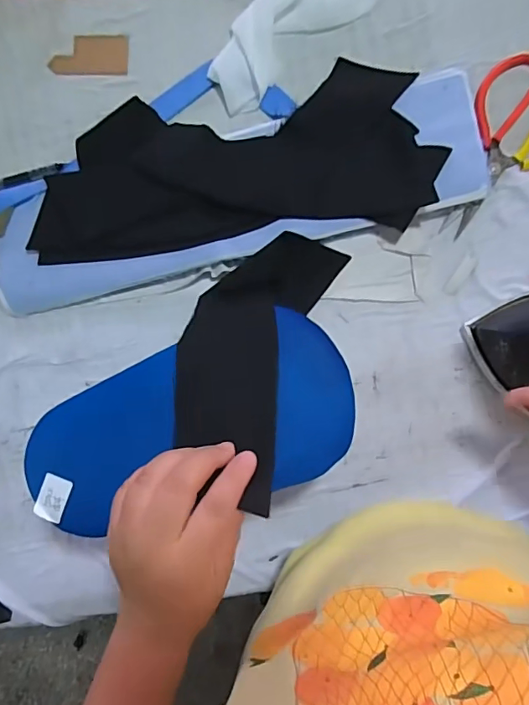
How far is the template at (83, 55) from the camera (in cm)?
50.6
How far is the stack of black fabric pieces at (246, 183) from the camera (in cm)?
47.1
